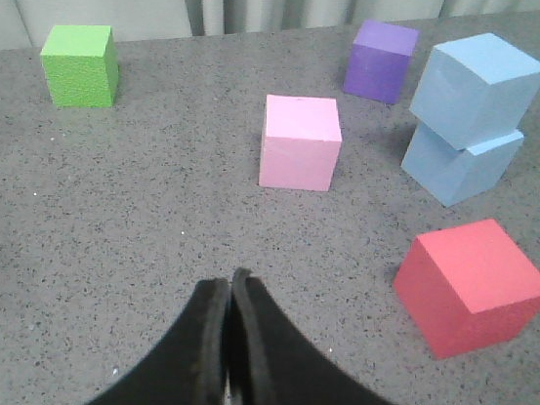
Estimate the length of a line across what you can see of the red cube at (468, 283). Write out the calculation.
Real span ≈ 8.1 cm
Edges: (452, 228), (486, 346)
Apparent span = √((486 − 452)² + (346 − 228)²) = 123 px
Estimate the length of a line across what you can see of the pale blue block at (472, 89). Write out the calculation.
Real span ≈ 8.6 cm
Edges: (444, 138), (503, 40)
Apparent span = √((503 − 444)² + (138 − 40)²) = 114 px
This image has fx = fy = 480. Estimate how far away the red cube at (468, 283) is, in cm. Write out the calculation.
Depth = focal length × real span ÷ apparent span = 480 × 8.1 ÷ 123 = 31.6 cm
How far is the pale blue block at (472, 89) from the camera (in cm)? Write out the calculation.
Depth = focal length × real span ÷ apparent span = 480 × 8.6 ÷ 114 = 36.2 cm
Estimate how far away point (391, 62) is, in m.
0.495
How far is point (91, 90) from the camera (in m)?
0.492
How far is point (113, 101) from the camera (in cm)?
51.2
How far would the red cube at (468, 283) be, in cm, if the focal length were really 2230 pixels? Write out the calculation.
Depth = focal length × real span ÷ apparent span = 2230 × 8.1 ÷ 123 = 146.9 cm
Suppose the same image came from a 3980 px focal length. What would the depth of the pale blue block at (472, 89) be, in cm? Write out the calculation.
Depth = focal length × real span ÷ apparent span = 3980 × 8.6 ÷ 114 = 300.2 cm
